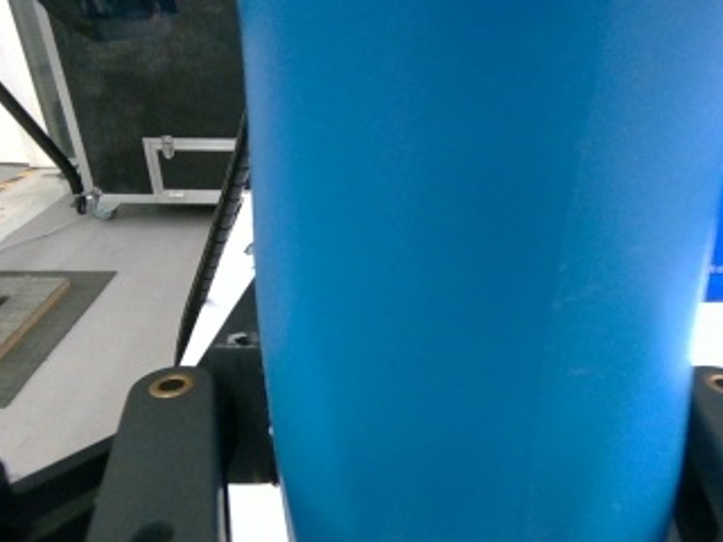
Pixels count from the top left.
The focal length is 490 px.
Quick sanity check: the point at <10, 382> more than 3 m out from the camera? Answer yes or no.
No.
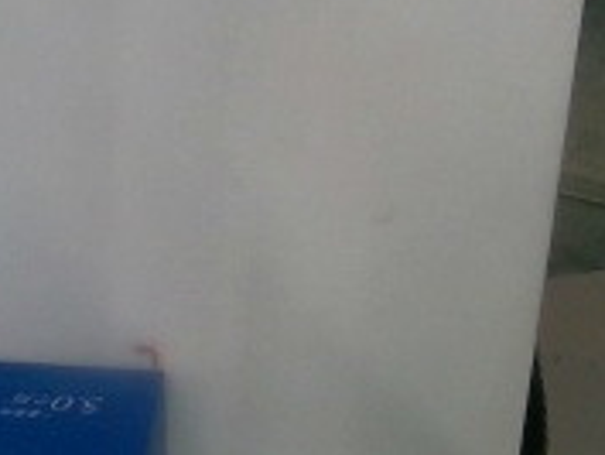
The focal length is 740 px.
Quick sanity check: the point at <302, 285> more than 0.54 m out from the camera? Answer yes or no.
No.
